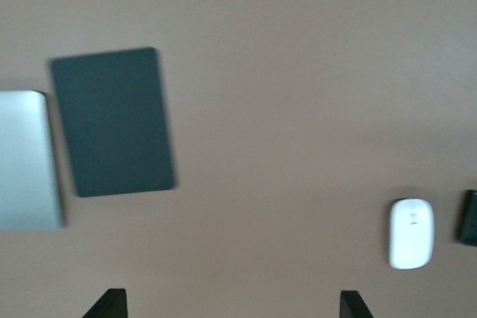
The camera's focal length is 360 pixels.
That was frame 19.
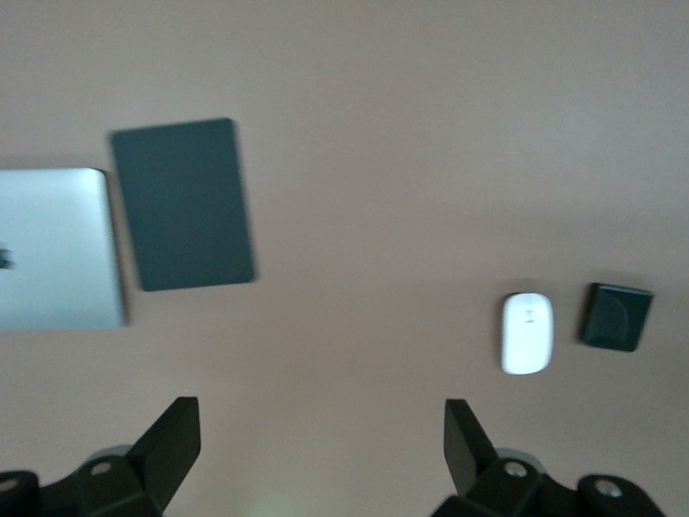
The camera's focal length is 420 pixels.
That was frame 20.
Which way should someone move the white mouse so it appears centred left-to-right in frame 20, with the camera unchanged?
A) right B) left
B) left
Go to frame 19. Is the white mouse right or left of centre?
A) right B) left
A) right
